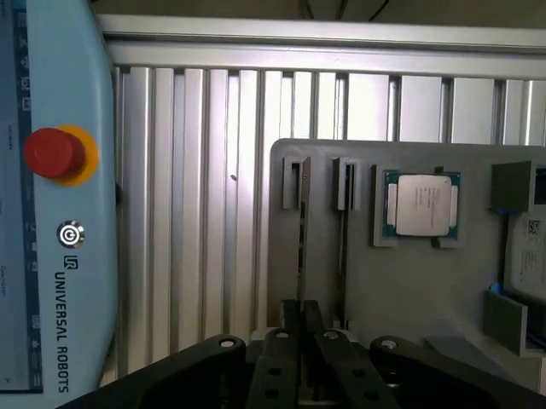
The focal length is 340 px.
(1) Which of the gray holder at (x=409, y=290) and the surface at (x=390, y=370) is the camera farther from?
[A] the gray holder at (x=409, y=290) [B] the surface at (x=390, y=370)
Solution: [A] the gray holder at (x=409, y=290)
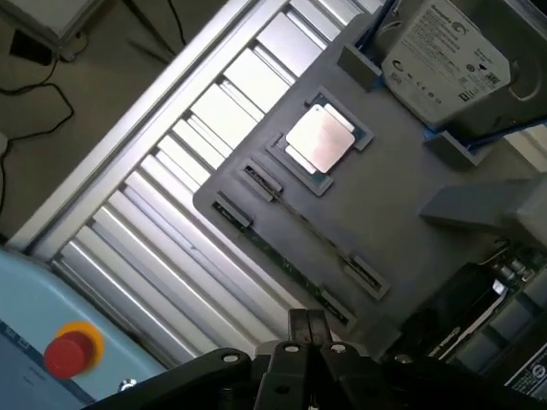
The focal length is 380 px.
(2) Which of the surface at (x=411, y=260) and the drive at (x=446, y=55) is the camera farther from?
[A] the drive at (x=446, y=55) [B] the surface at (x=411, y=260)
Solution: [B] the surface at (x=411, y=260)
